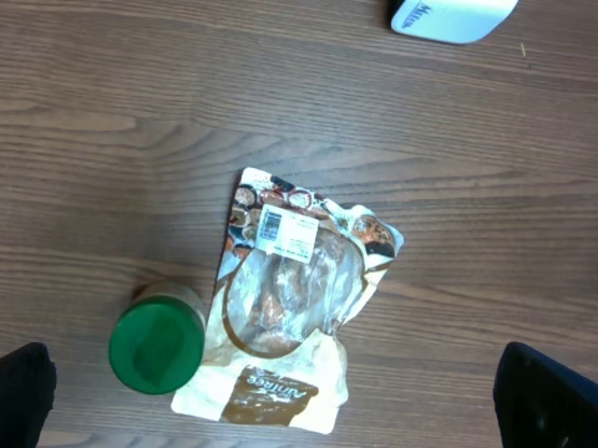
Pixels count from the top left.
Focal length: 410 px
In the left-right direction, how far is the label at (285, 229) from the fingers? [centimetres]
Answer: 2.7 centimeters to the right.
In the left-right direction, how far is the white scanner at (446, 20) from the fingers? [centimetres]
Answer: 16.5 centimeters to the right.
Along the approach vector, what's the offset from the TCP to the label at (285, 229)? [centimetres]
Answer: Around 23.3 centimeters to go.
how far do the fingers have to go forward to get to the white scanner at (446, 20)
[centimetres]
Answer: About 31.6 centimeters along the axis.
